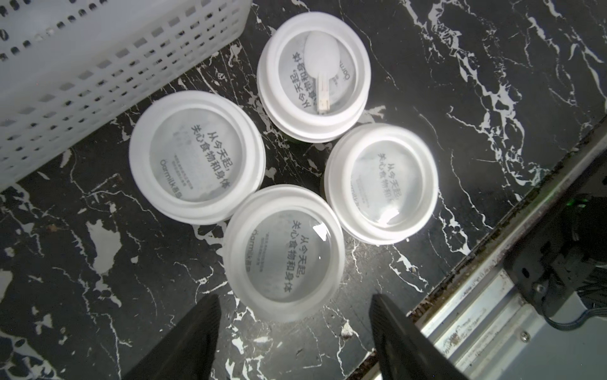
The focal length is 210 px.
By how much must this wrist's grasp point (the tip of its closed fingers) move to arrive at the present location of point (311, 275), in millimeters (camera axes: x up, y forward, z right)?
(3, 25, 8)

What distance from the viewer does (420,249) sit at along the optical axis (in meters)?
0.210

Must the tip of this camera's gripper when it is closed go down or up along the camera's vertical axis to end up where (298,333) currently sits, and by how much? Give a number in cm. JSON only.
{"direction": "down", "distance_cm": 7.3}

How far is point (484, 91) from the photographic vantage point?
22.8cm

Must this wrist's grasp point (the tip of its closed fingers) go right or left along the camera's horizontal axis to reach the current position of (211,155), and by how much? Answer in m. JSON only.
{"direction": "left", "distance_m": 0.050}

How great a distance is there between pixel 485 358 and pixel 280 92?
303 mm

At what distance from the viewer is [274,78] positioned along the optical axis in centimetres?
12.1

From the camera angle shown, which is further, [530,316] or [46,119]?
[530,316]

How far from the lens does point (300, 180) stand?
7.70 inches

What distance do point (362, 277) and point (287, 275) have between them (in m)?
0.111

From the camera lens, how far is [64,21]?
16.9 cm

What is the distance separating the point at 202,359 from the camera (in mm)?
81

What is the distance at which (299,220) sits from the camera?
0.117 meters

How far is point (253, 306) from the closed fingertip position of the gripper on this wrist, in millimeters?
32

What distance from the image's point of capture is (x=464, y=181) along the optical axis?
0.722 ft

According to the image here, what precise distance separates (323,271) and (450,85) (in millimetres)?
229

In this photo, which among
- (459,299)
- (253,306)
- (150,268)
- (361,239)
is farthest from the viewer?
(459,299)

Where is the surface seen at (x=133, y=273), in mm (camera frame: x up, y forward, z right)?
(-67, 173, -134)

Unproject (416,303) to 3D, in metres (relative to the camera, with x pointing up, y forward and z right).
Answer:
(-0.108, 0.208, 0.117)

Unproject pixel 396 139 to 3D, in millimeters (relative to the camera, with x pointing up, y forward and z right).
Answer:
(27, 132, 62)

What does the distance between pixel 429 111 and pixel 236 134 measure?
201mm

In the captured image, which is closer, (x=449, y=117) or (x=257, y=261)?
(x=257, y=261)

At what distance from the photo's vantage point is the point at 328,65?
13.2 cm

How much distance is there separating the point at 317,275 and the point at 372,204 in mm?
52

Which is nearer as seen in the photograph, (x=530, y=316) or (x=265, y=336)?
(x=265, y=336)

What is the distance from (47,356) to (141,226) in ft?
0.369

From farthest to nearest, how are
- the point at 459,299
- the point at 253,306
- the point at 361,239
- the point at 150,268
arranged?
1. the point at 459,299
2. the point at 150,268
3. the point at 361,239
4. the point at 253,306
